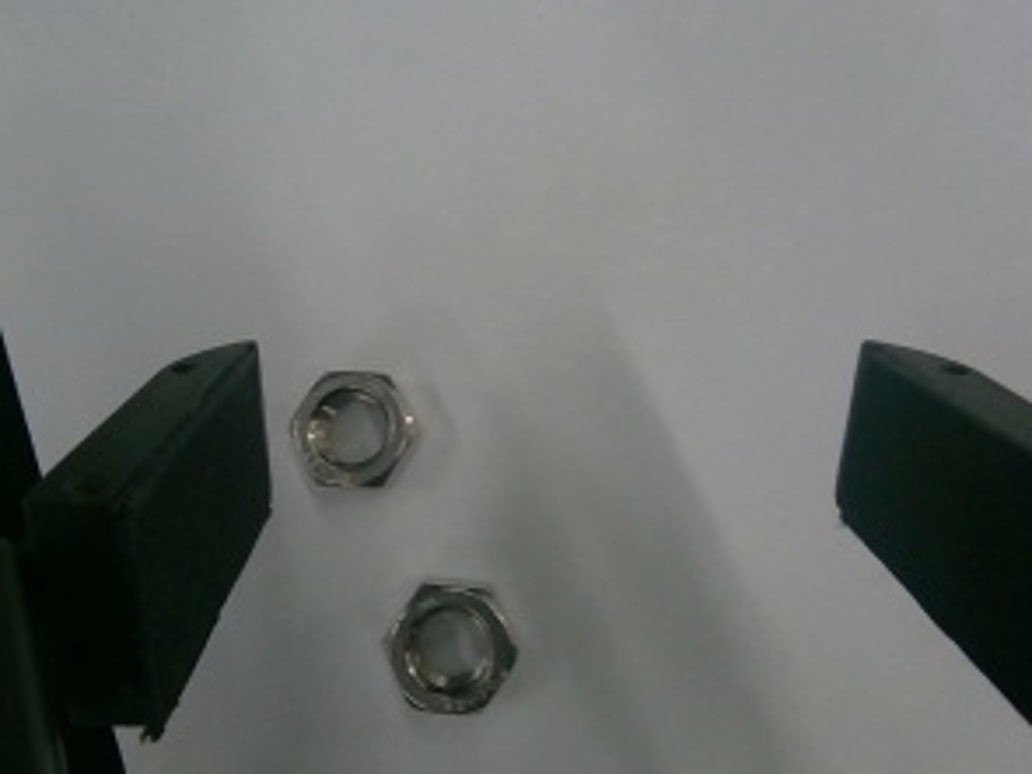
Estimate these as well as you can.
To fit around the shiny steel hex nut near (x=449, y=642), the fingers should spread 2.2 cm.
